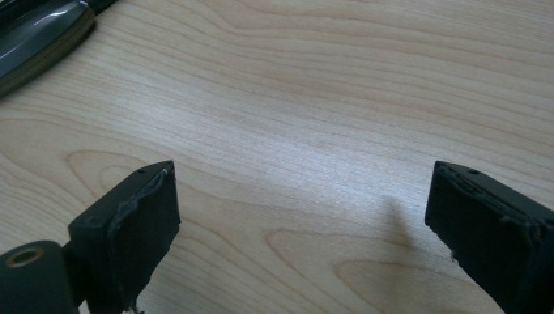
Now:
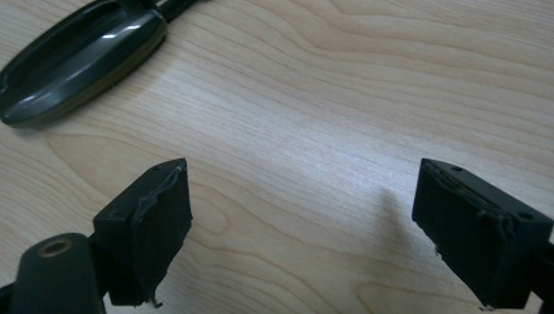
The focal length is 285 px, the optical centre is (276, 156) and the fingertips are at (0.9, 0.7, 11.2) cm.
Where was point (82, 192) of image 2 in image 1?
[8, 172]
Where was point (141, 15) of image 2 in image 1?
[66, 3]
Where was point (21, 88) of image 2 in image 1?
out of view
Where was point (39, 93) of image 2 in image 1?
out of view
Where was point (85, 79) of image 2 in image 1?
[9, 64]
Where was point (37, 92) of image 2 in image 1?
out of view
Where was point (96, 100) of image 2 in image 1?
[24, 86]
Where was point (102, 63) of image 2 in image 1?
[25, 48]
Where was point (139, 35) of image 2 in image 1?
[63, 22]
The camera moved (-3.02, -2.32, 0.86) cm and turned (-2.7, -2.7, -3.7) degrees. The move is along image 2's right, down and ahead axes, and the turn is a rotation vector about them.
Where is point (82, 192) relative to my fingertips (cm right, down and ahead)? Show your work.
In image 1: (8, 172)
Lens distortion: small
Without the rotation = (8, 172) rotated by (2.7, 2.7, 3.7) degrees = (32, 142)
Disparity in x = 32 - 82 = -50 px
Pixels from centre = 32 - 276 = -244 px
Depth = (focal length * move right - pixels from centre * move ahead) / disparity = (285 * (-3.02) - (-244) * 0.86) / (-50) = (-860.7 - (-209.84)) / (-50) = -650.86 / (-50) = 13.0 cm
Right of the camera = (x - centre x) * depth / focal length = (82 - 276) * 13.0 / 285 = -8.8 cm
Down from the camera = (y - centre y) * depth / focal length = (192 - 156) * 13.0 / 285 = 1.6 cm
Offset = (right, down, depth) - fingertips = (-8.8, 1.6, 13.0) - (0.9, 0.7, 11.2) = (-9.7, 0.9, 1.8) cm
Is that point where the fingertips would close? no
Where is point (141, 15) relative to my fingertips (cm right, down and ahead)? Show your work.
In image 1: (66, 3)
Lens distortion: small
Without the rotation = (66, 3) rotated by (2.7, 2.7, 3.7) degrees = (91, -22)
Disparity in x = 91 - 141 = -50 px
Pixels from centre = 91 - 276 = -185 px
Depth = (focal length * move right - pixels from centre * move ahead) / disparity = (285 * (-3.02) - (-185) * 0.86) / (-50) = (-860.7 - (-159.1)) / (-50) = -701.6 / (-50) = 14.0 cm
Right of the camera = (x - centre x) * depth / focal length = (141 - 276) * 14.0 / 285 = -6.6 cm
Down from the camera = (y - centre y) * depth / focal length = (15 - 156) * 14.0 / 285 = -6.9 cm
Offset = (right, down, depth) - fingertips = (-6.6, -6.9, 14.0) - (0.9, 0.7, 11.2) = (-7.5, -7.6, 2.8) cm
Is that point where the fingertips would close? no
